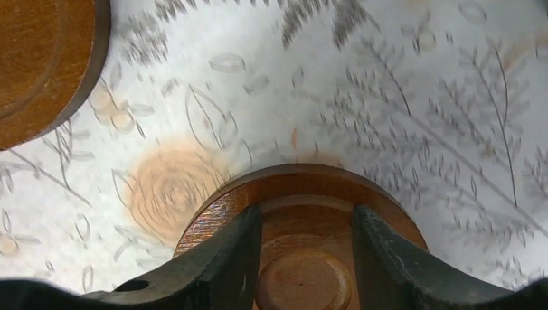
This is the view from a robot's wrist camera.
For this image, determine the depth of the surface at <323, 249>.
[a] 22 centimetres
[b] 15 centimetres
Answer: b
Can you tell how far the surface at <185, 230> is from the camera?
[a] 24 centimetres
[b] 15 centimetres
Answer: b
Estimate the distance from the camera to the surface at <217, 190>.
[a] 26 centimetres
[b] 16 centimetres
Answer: b
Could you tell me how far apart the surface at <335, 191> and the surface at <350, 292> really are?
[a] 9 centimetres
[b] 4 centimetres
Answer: b
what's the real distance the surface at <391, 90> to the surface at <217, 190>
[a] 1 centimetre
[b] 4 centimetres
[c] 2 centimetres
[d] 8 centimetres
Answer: d
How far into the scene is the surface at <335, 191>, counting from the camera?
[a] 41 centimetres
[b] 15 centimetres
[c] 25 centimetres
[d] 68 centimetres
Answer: b
